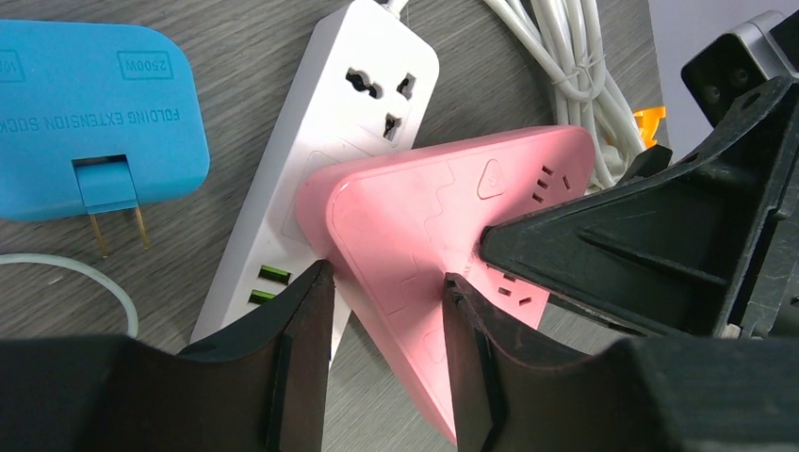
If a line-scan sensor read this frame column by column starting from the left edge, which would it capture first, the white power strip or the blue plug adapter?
The blue plug adapter.
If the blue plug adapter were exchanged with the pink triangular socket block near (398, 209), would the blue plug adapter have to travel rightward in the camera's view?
Yes.
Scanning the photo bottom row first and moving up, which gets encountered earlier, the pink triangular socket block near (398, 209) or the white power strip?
The pink triangular socket block.
